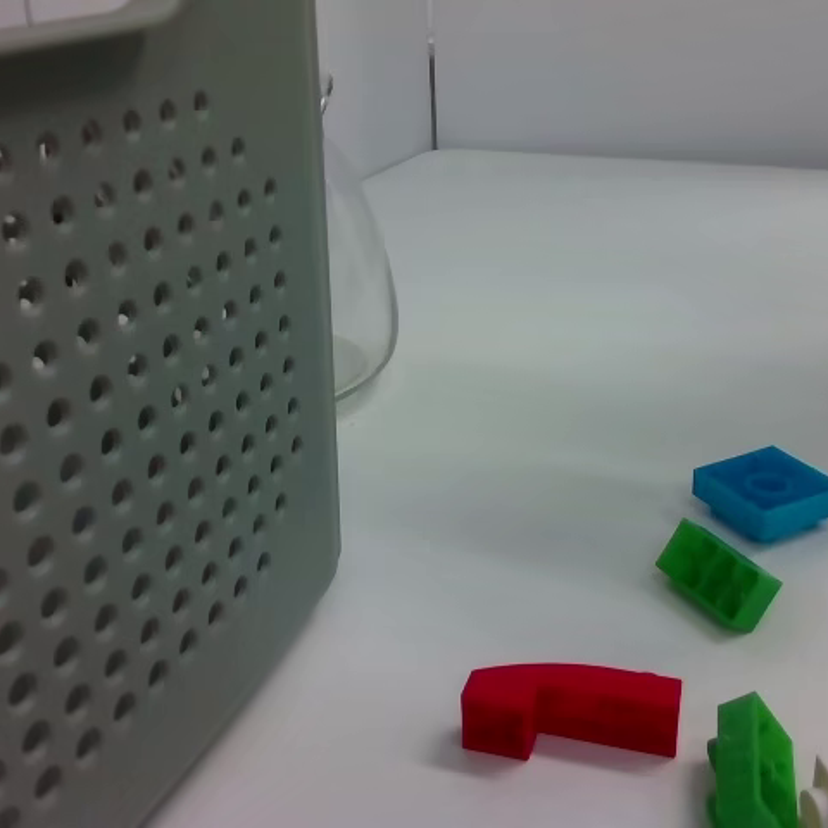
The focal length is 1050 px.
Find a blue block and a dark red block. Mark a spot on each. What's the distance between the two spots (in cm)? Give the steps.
Blue block: at (763, 492), depth ≈ 31.7 cm
Dark red block: at (602, 706), depth ≈ 23.8 cm
Difference across the image ≈ 7.5 cm
Depth difference = 31.7 − 23.8 = 7.9 cm
Straight-line distance = √(difference across the image² + depth difference²) = √(7.5² + 7.9²) = 10.9 cm
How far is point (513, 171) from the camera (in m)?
0.755
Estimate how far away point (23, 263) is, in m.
0.161
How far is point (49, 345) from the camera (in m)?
0.169
